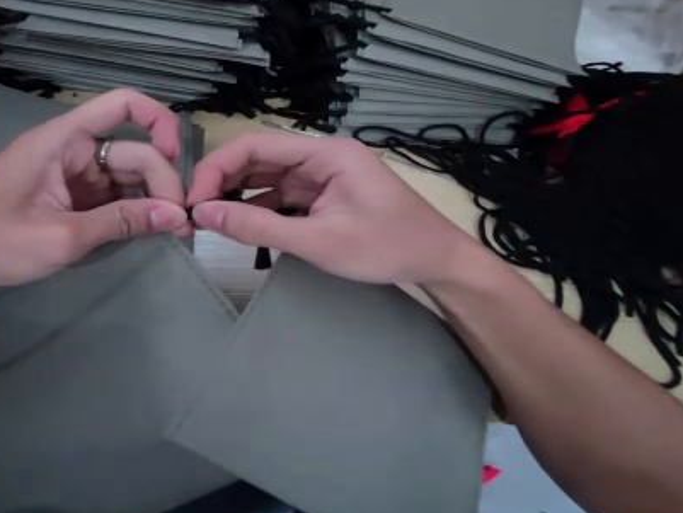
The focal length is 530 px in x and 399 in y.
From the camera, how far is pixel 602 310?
435 mm

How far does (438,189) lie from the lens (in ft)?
1.502

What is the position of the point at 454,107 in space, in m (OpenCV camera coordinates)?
(0.094, -0.167, 0.457)

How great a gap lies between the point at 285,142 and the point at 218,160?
0.032m

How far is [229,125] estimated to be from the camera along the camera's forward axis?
423 mm

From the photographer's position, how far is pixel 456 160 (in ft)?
1.558

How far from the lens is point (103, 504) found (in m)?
0.258

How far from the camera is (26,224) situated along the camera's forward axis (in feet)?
0.628

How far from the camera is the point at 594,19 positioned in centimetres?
57.5

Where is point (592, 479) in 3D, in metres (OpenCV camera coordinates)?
(0.117, 0.141, 0.340)

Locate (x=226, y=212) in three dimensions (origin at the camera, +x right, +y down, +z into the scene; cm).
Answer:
(-5.0, -2.5, 23.0)

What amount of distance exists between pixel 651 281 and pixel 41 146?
0.436 metres

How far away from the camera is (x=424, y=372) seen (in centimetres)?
30.2

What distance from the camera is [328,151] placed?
23.2 centimetres

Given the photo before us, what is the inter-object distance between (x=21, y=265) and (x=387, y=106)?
337 mm

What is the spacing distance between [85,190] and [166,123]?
0.058 metres
